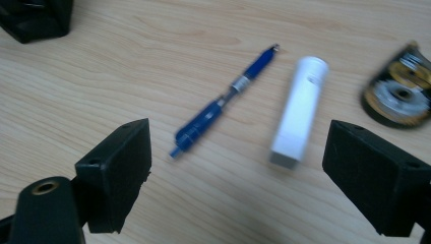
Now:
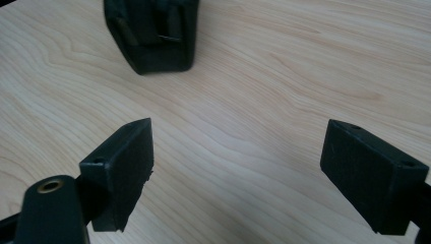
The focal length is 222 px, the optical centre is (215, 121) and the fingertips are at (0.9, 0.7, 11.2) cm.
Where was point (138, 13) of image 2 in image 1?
out of view
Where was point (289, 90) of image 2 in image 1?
[141, 37]
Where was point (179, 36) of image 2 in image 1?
[43, 2]
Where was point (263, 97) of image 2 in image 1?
[121, 44]
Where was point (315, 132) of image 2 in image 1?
[152, 59]
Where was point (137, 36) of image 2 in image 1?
[3, 5]
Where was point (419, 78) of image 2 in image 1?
[232, 18]
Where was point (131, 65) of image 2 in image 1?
[13, 36]
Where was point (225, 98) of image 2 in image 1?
[92, 49]
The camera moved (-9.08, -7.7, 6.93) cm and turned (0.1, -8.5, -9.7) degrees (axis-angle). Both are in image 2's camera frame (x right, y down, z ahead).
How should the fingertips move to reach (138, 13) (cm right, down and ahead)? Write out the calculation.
In image 1: out of view, so can't triangulate
Depth by eye ≈ 15.9 cm
Right of the camera = (x - centre x) × depth / focal length = (138 - 215) × 15.9 / 222 = -5.5 cm
Down from the camera = (y - centre y) × depth / focal length = (13 - 121) × 15.9 / 222 = -7.7 cm
From the fingertips = (right, down, depth) - fingertips = (-5.5, -7.7, 15.9) - (0.9, 0.7, 11.2) = (-6.4, -8.4, 4.7) cm
If I closed now, would that point be between the fingertips? no
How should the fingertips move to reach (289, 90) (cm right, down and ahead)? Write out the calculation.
In image 1: (141, 37)
Lens distortion: small
With the camera's turn undone = (141, 37) rotated by (-0.1, 8.5, 9.7) degrees = (190, 32)
Parallax in x = 190 - 289 = -99 px
Pixels from centre = 190 - 215 = -25 px
Depth = (focal length × move right - pixels from centre × move ahead) / parallax = (222 × (-9.08) - (-25) × 6.93) / (-99) = (-2015.76 - (-173.25)) / (-99) = -1842.51 / (-99) = 18.6 cm
Right of the camera = (x - centre x) × depth / focal length = (289 - 215) × 18.6 / 222 = 6.2 cm
Down from the camera = (y - centre y) × depth / focal length = (90 - 121) × 18.6 / 222 = -2.6 cm
From the fingertips = (right, down, depth) - fingertips = (6.2, -2.6, 18.6) - (0.9, 0.7, 11.2) = (5.3, -3.3, 7.4) cm
If I closed now, would that point be between the fingertips? no
